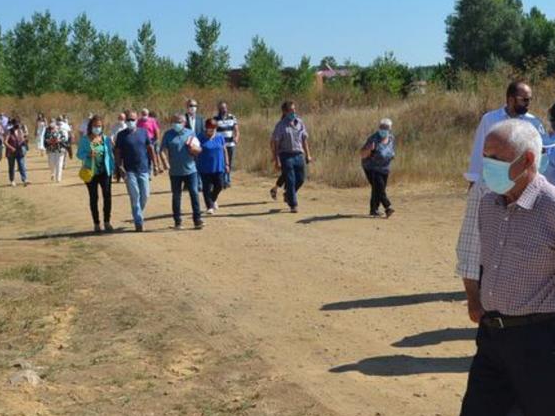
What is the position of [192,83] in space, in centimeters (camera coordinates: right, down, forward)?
(-559, -819, 6408)

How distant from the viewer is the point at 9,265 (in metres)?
12.8

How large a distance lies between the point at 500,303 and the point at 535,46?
203 feet

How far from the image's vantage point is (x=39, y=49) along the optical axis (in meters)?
73.0

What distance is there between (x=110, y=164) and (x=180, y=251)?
274cm

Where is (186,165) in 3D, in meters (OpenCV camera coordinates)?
(-1.41, -0.66, 15.06)

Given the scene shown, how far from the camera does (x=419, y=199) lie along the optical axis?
18.4 metres

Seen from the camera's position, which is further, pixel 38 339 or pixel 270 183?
pixel 270 183

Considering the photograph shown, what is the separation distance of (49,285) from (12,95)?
214 ft

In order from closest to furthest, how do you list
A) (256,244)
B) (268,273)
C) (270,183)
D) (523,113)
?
(523,113), (268,273), (256,244), (270,183)

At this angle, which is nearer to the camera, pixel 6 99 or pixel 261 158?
pixel 261 158

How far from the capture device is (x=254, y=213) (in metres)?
17.0

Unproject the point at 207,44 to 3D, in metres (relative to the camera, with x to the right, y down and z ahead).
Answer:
(-4.60, -10.74, 63.98)

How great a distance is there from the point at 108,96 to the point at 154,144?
34.9 meters

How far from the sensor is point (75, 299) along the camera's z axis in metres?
10.7

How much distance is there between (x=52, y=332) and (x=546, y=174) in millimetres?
5008

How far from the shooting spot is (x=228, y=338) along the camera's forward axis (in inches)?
339

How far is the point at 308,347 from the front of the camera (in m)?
8.10

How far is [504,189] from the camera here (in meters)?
4.15

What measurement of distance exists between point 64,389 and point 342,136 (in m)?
19.8

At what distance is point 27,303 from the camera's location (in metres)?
10.7

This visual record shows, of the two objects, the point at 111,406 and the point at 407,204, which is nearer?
the point at 111,406

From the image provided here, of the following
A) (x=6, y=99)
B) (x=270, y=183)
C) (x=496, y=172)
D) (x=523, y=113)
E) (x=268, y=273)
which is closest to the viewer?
(x=496, y=172)
